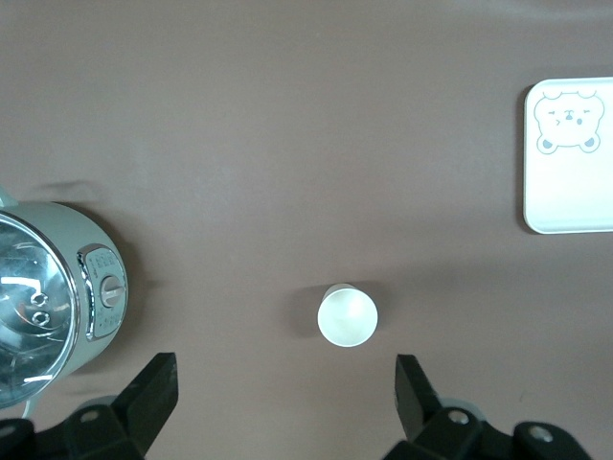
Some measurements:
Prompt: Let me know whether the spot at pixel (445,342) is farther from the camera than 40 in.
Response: No

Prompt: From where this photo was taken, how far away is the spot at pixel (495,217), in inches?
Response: Roughly 21.7 in from the viewpoint.

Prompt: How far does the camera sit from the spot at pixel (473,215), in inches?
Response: Its depth is about 21.7 in.

